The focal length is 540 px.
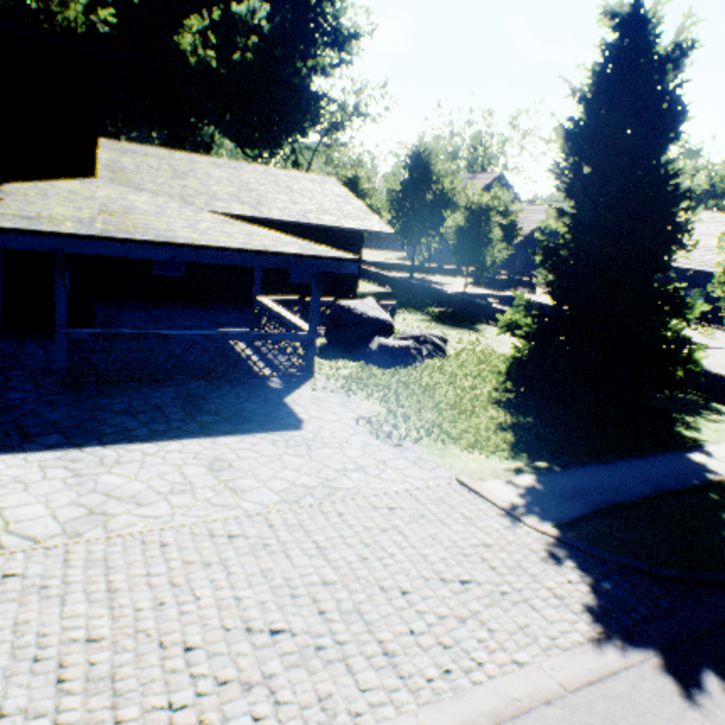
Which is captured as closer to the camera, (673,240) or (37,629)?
(37,629)

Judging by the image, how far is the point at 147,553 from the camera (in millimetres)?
6132

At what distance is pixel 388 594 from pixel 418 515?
1.74 metres

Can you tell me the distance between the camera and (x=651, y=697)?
477cm

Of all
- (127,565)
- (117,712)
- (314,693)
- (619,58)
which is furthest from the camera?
(619,58)

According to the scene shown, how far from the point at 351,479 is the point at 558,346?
606cm

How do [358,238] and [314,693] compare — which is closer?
[314,693]

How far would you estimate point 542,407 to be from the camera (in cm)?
1247

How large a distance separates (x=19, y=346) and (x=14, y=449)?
5.86 metres

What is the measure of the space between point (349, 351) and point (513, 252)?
116 feet

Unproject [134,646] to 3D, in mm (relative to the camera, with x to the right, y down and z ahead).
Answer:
(-1880, 2348, 4848)

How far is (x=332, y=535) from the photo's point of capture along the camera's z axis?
6740mm

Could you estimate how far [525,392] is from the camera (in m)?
13.5

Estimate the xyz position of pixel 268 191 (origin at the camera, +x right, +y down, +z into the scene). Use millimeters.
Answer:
(-3781, -7138, 22192)

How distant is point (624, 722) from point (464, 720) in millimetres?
1356

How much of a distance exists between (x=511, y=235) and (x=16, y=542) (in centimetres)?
4273

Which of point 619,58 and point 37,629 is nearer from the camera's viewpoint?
point 37,629

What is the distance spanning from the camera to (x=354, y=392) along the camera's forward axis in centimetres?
1223

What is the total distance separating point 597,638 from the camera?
5.40 meters

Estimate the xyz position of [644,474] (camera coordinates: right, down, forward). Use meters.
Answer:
(4.96, 1.93, 9.22)

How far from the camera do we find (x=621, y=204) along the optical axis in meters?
11.8

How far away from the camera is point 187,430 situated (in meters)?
9.38

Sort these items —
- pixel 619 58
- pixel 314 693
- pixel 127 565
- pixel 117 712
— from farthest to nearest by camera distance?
pixel 619 58 → pixel 127 565 → pixel 314 693 → pixel 117 712
